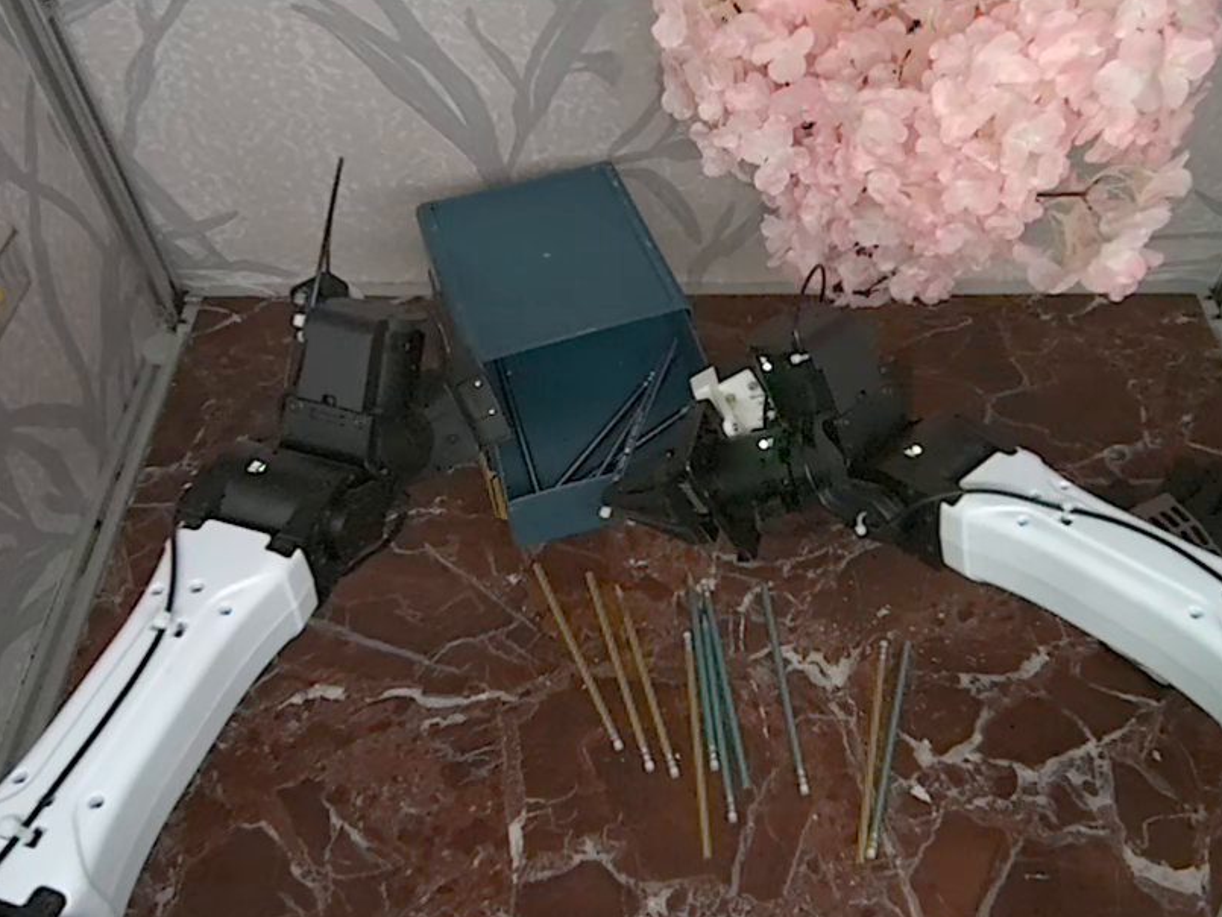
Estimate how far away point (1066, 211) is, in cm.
72.6
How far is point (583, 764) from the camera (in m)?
0.899
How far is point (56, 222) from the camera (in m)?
1.062
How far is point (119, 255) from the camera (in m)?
1.172
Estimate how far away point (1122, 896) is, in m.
0.838
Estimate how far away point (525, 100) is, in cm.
109.4
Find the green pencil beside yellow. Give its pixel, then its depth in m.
(876, 829), 0.860 m
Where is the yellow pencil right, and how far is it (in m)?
(884, 649), 0.960 m
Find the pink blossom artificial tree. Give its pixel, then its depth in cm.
(931, 61), 63.5 cm
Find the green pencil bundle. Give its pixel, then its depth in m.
(717, 679), 0.937 m
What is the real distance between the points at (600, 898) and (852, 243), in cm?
52.6
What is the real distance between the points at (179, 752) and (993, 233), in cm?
56.2
